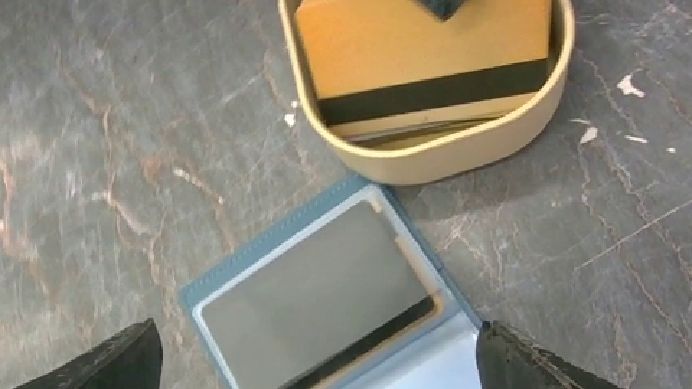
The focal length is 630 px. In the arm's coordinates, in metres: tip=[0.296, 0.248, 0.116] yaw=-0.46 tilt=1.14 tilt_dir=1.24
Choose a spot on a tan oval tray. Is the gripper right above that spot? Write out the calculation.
Tan oval tray: at (410, 162)
Going straight down, the gripper lands at: (385, 364)
Error right in the picture ≈ 0.015 m
Error up in the picture ≈ 0.071 m
Picture right, in the arm's axes = (cos(yaw), sin(yaw)) = (cos(-0.46), sin(-0.46)) = (0.896, -0.444)
Picture up, in the arm's axes = (-sin(yaw), cos(yaw)) = (0.444, 0.896)
Move = error right * picture right + error up * picture up = 0.015 * (0.896, -0.444) + 0.071 * (0.444, 0.896) = (0.045, 0.057) m
Goal = tip + move = (0.296, 0.248) + (0.045, 0.057) = (0.341, 0.305) m
Distance to move = sqrt(0.045^2 + 0.057^2) = 0.073 m
Lined up (within 0.02 m)? 0.073 >= 0.02, so no
